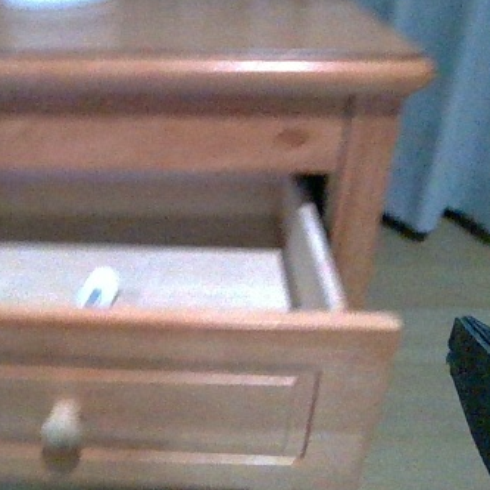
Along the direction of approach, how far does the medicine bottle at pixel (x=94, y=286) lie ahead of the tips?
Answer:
12.2 inches
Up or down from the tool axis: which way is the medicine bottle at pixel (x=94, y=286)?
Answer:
down
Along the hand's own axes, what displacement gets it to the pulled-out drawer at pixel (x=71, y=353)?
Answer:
left by 2.2 inches, down by 6.1 inches and forward by 6.2 inches
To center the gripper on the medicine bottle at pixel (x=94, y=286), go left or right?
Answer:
left
